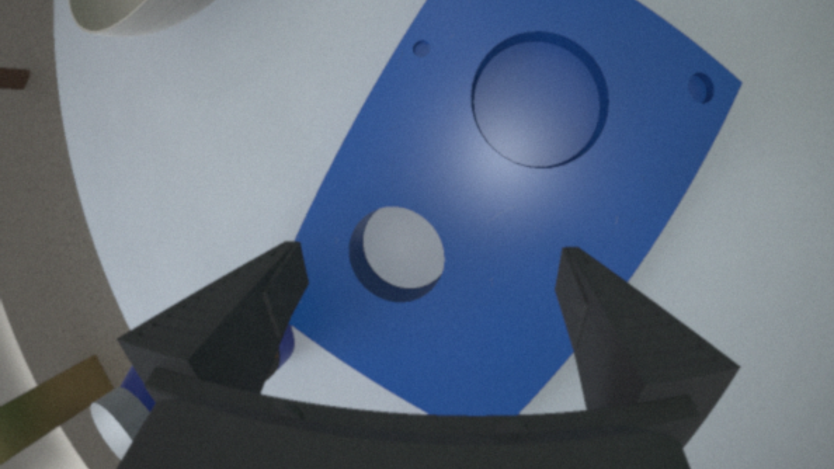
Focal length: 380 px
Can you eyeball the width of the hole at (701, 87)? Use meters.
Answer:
0.012 m
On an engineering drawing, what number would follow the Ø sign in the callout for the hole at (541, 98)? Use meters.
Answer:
0.050 m
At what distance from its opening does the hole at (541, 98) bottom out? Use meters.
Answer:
0.015 m
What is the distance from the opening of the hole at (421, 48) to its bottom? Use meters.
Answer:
0.003 m
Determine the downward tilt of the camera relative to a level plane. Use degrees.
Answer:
72°
